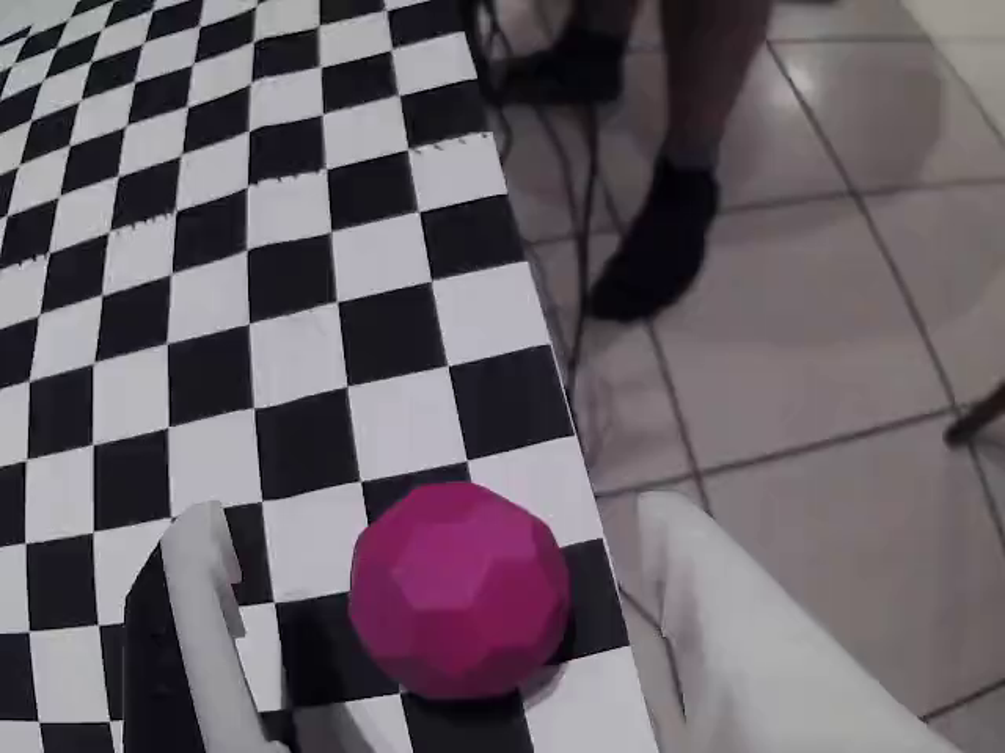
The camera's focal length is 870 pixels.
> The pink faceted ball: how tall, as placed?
32 mm
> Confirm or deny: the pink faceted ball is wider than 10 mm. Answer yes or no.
yes
